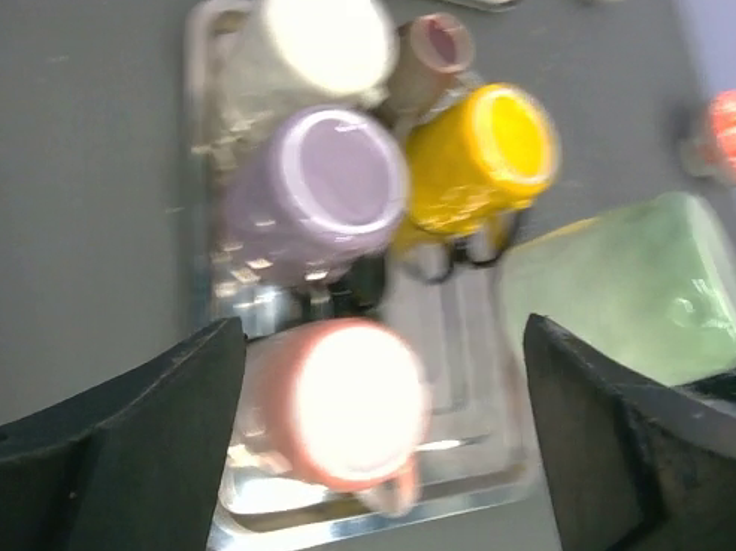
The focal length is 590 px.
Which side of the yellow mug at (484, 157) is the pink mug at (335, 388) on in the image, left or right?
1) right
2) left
2
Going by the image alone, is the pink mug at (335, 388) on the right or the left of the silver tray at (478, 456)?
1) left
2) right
1
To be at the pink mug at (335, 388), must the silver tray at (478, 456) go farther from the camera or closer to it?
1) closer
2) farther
1
